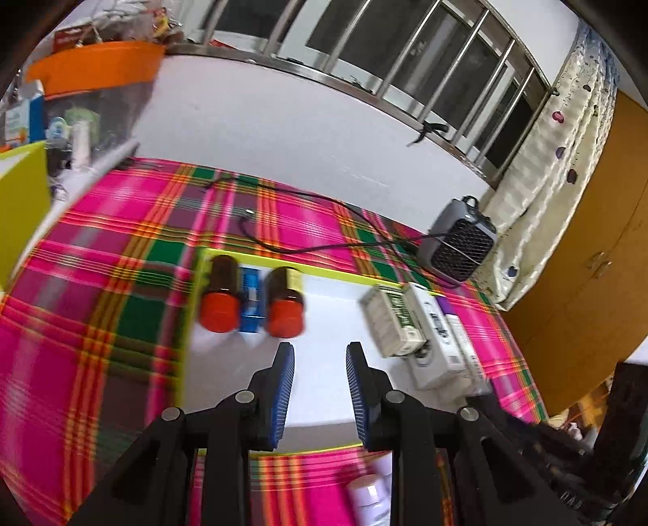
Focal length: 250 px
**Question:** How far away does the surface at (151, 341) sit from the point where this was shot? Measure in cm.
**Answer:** Maybe 14.8 cm.

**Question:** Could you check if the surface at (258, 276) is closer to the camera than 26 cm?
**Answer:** yes

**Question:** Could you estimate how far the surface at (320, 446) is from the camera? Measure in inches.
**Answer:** Looks like 5.7 in.

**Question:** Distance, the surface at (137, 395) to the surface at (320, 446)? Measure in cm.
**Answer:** Roughly 13.0 cm.

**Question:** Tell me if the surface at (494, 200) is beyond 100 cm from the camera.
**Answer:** no

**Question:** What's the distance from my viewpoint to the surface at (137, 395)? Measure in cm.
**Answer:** The camera is 11.8 cm from the surface at (137, 395).

